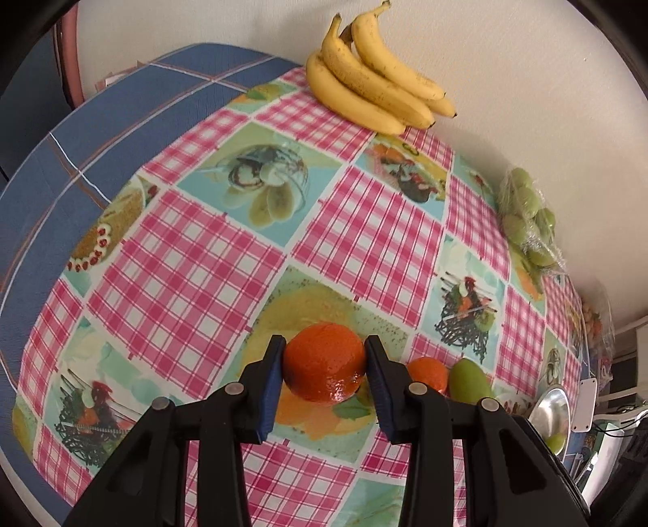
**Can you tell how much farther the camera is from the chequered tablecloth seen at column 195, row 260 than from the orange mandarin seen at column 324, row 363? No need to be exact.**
68 mm

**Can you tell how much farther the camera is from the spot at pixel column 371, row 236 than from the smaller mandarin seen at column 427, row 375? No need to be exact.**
60 mm

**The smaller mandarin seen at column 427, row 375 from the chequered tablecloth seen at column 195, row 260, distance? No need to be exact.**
189 mm

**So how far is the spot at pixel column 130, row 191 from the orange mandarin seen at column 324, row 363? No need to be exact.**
219 mm

